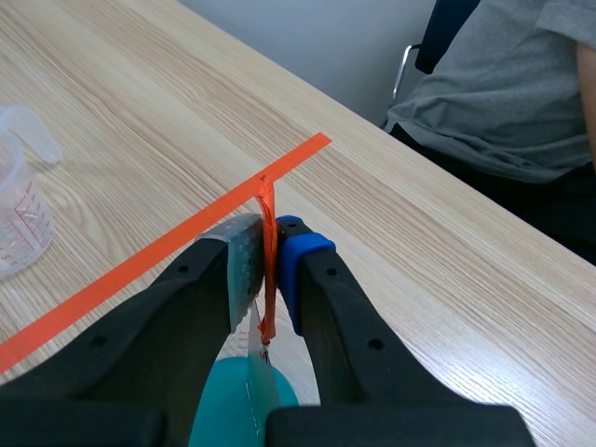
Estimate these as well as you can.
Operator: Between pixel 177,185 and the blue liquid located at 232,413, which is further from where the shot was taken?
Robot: pixel 177,185
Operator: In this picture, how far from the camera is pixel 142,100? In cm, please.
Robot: 41.9 cm
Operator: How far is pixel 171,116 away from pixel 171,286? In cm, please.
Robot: 37.5 cm
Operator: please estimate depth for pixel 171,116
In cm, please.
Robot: 40.8 cm
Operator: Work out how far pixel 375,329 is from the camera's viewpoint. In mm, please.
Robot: 70 mm
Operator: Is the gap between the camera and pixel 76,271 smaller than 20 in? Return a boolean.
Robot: true
